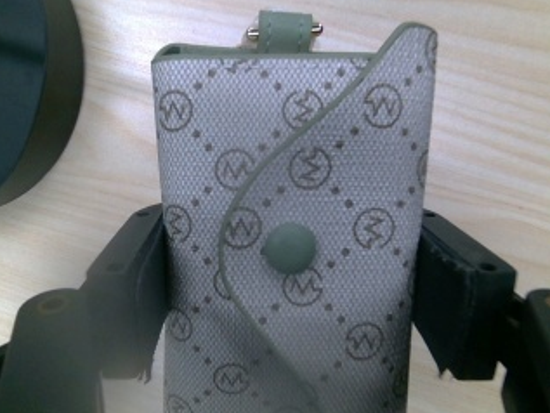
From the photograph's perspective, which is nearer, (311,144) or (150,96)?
(311,144)

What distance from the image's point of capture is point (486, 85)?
0.174m

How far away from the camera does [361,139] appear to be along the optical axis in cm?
6.6

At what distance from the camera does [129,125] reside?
175mm

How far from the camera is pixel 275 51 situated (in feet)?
0.233

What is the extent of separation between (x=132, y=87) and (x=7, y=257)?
0.110m

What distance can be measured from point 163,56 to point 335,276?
51 millimetres

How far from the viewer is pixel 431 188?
182mm

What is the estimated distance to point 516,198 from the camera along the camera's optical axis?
0.599ft

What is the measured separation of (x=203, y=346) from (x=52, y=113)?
0.132 meters

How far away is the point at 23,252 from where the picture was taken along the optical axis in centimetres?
18.5

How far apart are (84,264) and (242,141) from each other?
15.6 cm

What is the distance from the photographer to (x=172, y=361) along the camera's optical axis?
3.08 inches

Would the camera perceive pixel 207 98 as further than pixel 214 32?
No

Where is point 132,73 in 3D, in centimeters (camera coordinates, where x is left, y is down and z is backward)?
(6.7, -6.2, -17.1)

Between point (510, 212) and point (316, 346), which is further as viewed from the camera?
point (510, 212)

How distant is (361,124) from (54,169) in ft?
0.548

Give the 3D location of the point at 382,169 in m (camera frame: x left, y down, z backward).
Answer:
(-0.019, -0.007, -0.068)

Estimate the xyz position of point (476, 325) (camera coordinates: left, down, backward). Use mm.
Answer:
(-35, 21, -69)

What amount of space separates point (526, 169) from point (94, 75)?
0.673 feet

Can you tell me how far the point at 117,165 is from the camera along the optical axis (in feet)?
0.585
